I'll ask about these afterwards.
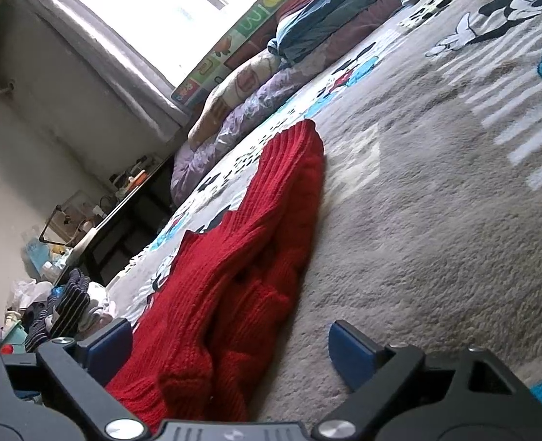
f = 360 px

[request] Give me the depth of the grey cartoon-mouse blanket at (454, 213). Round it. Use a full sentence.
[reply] The depth of the grey cartoon-mouse blanket at (454, 213) is 0.15 meters.
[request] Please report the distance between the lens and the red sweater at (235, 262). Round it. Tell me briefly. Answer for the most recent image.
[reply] The red sweater at (235, 262) sits 0.20 meters from the camera.
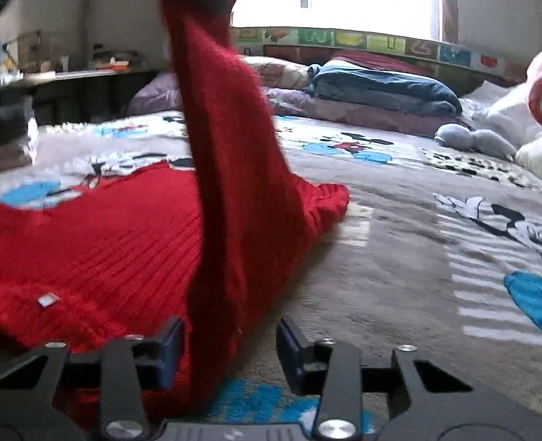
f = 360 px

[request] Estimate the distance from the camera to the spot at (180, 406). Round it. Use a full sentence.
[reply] Measured from the camera, the spot at (180, 406) is 0.13 meters away.
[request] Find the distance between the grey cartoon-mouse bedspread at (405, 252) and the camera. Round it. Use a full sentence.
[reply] The image puts the grey cartoon-mouse bedspread at (405, 252) at a depth of 0.31 meters.
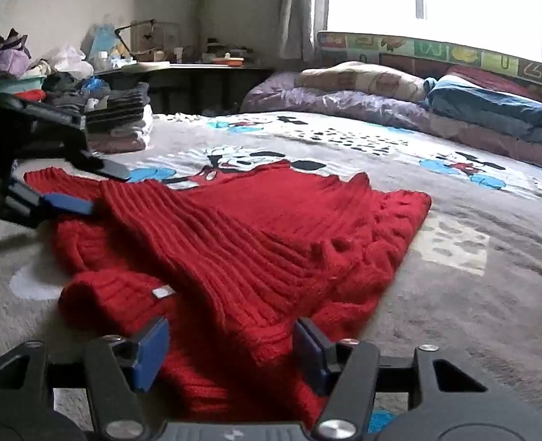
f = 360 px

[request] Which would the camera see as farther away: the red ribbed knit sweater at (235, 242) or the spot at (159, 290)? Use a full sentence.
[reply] When the red ribbed knit sweater at (235, 242) and the spot at (159, 290) are compared by camera distance, the farther is the red ribbed knit sweater at (235, 242).
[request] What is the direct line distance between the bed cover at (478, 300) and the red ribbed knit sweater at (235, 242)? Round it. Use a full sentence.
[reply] The bed cover at (478, 300) and the red ribbed knit sweater at (235, 242) are 0.19 meters apart.
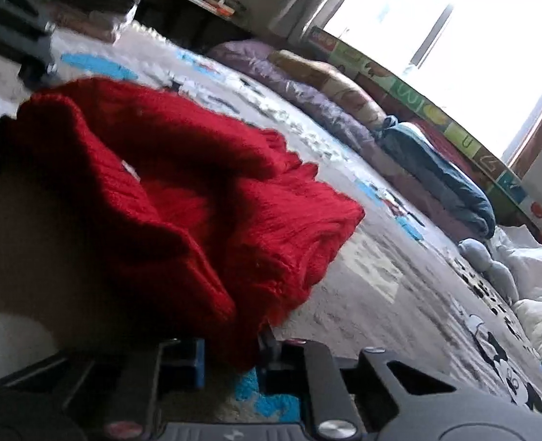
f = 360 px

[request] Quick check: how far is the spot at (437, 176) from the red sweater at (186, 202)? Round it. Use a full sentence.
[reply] The Euclidean distance from the spot at (437, 176) to the red sweater at (186, 202) measures 1.23 meters.
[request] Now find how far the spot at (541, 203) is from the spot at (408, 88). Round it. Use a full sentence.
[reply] The spot at (408, 88) and the spot at (541, 203) sit about 0.87 meters from each other.
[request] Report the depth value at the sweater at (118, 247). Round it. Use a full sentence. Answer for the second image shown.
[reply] The range from the camera to the sweater at (118, 247) is 0.26 meters.
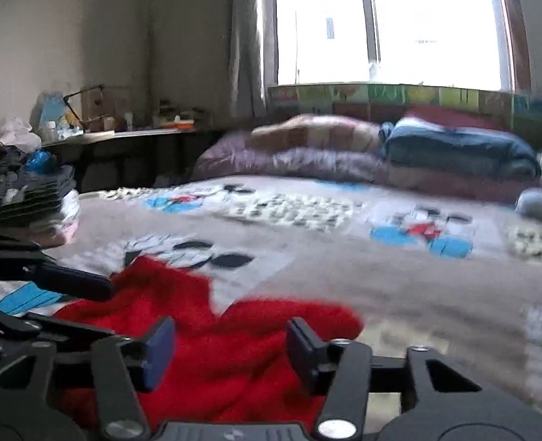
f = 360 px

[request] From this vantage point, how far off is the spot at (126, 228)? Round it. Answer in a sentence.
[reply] The distance from the camera to the spot at (126, 228) comes out to 0.66 meters.
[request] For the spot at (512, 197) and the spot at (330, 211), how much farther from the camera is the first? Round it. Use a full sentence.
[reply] The spot at (512, 197) is farther from the camera than the spot at (330, 211) by 0.14 meters.
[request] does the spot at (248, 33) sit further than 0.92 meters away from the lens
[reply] Yes.
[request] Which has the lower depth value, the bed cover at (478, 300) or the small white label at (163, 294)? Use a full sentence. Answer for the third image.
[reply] Looking at the bed cover at (478, 300) and the small white label at (163, 294), the camera sits closer to the small white label.
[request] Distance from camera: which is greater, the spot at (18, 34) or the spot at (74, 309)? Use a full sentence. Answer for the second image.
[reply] Between the spot at (18, 34) and the spot at (74, 309), the greater distance from the camera belongs to the spot at (18, 34).
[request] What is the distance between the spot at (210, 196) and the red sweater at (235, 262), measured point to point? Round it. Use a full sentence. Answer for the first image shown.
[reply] A string stretched from the spot at (210, 196) to the red sweater at (235, 262) would measure 0.66 meters.
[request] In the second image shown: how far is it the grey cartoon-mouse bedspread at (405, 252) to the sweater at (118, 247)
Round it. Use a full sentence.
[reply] In the real scene, the grey cartoon-mouse bedspread at (405, 252) and the sweater at (118, 247) are separated by 0.24 meters, point to point.
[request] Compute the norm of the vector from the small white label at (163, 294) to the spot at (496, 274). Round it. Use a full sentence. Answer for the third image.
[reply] The small white label at (163, 294) and the spot at (496, 274) sit about 0.28 meters from each other.
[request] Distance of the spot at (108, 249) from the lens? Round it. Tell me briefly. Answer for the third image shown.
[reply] The spot at (108, 249) is at a depth of 0.25 meters.
